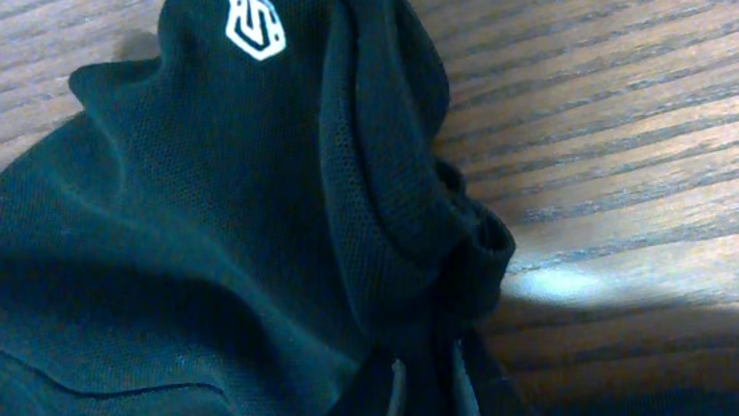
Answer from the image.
Query: how wide the small white logo at x=254, y=26 is? Give it in centimetres. Answer in JSON.
Result: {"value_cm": 1.8}
